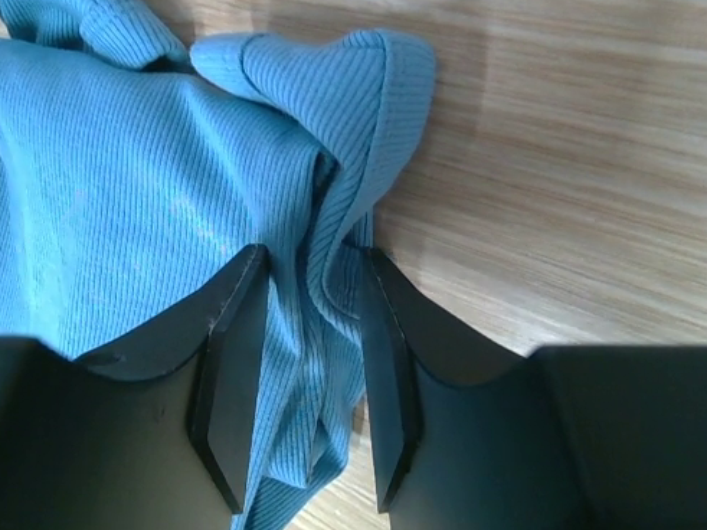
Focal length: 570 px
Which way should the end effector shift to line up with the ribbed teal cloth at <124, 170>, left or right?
left
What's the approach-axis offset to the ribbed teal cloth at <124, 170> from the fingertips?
about 2.0cm
